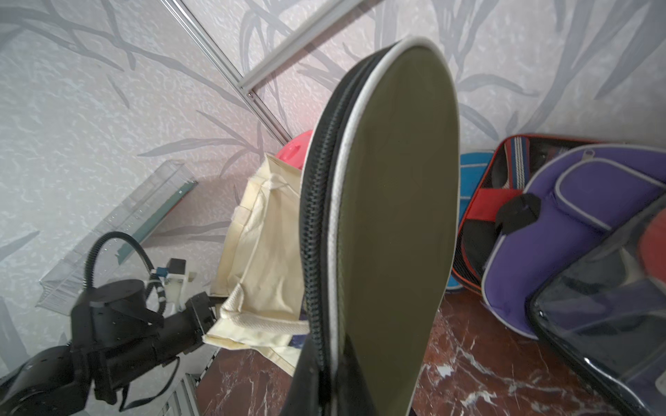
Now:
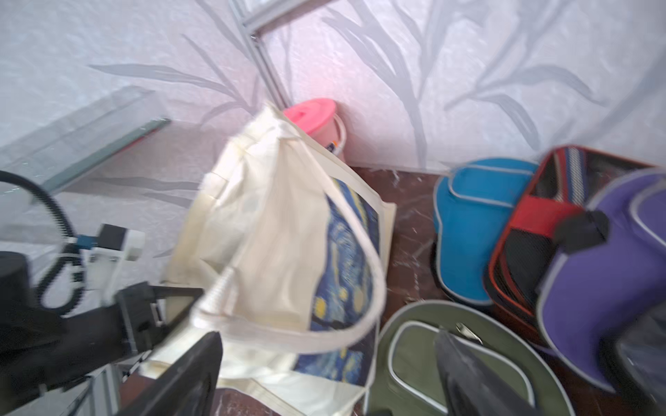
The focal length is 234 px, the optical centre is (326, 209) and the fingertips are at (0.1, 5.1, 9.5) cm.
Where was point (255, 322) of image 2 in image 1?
[257, 315]
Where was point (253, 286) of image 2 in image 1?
[254, 293]
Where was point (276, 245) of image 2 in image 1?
[268, 266]
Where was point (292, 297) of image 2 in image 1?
[284, 298]
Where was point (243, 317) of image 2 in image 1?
[249, 312]
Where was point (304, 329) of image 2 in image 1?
[294, 319]
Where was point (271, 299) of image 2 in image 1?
[269, 300]
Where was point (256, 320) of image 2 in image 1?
[258, 314]
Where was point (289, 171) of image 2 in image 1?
[283, 209]
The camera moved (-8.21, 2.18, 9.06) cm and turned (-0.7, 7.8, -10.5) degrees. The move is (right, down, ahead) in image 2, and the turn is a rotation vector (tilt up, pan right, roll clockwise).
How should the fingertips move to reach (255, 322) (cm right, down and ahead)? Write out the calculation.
In image 1: (257, 315)
Lens distortion: small
With the camera's turn undone = (257, 315) rotated by (0.7, -7.8, 10.5) degrees = (202, 299)
Parallax in x = 202 - 255 = -53 px
Pixels from centre = 202 - 326 = -124 px
Depth = (focal length × move right - pixels from centre × move ahead) / parallax = (234 × (-8.21) - (-124) × 9.06) / (-53) = (-1921.14 - (-1123.44)) / (-53) = -797.7 / (-53) = 15.1 cm
Right of the camera ≈ -4.5 cm
Down from the camera ≈ 6.8 cm
From the fingertips = (right, down, depth) - fingertips = (-4.5, 6.8, 15.1) - (0.1, 5.1, 9.5) = (-4.6, 1.7, 5.6) cm
Is that point where the fingertips would close? no
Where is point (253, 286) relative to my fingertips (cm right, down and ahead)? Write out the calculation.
In image 1: (254, 293)
Lens distortion: small
With the camera's turn undone = (254, 293) rotated by (0.7, -7.8, 10.5) degrees = (203, 276)
Parallax in x = 203 - 253 = -50 px
Pixels from centre = 203 - 326 = -123 px
Depth = (focal length × move right - pixels from centre × move ahead) / parallax = (234 × (-8.21) - (-123) × 9.06) / (-50) = (-1921.14 - (-1114.38)) / (-50) = -806.76 / (-50) = 16.1 cm
Right of the camera ≈ -5.0 cm
Down from the camera ≈ 5.0 cm
From the fingertips = (right, down, depth) - fingertips = (-5.0, 5.0, 16.1) - (0.1, 5.1, 9.5) = (-5.1, -0.1, 6.6) cm
Is that point where the fingertips would close? no
